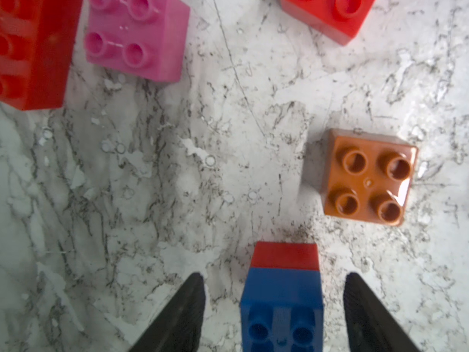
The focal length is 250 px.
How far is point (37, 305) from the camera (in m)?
0.147
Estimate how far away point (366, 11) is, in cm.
8.6
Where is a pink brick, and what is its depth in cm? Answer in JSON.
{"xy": [138, 17], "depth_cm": 9.1}
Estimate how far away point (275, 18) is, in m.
0.105
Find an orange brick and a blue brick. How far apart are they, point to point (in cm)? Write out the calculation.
Orange brick: at (370, 161), depth ≈ 9.6 cm
Blue brick: at (282, 304), depth ≈ 9.0 cm
Difference in the image plane ≈ 5.8 cm
Depth difference = 9.6 - 9.0 = 0.6 cm
Total distance = √(difference in the image plane² + depth difference²) = √(5.8² + 0.6²) = 5.8 cm
